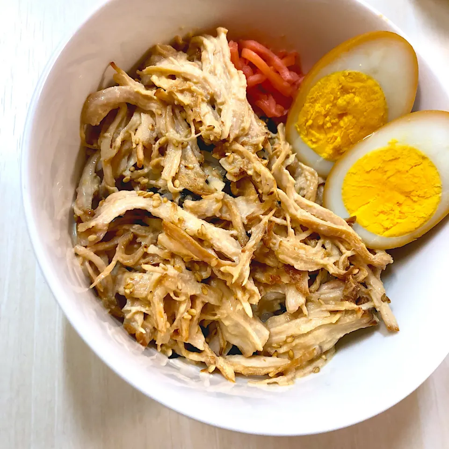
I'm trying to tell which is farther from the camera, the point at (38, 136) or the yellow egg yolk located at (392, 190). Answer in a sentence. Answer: It's the yellow egg yolk located at (392, 190).
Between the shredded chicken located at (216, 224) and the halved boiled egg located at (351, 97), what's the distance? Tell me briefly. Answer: Approximately 6.6cm.
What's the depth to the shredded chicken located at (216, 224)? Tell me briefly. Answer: Looks like 19.3cm.
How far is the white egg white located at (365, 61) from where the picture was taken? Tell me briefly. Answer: Approximately 20.2cm.
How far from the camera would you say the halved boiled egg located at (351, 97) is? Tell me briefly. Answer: 20.7cm or so.
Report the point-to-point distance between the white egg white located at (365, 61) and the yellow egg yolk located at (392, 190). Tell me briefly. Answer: ~4.5cm
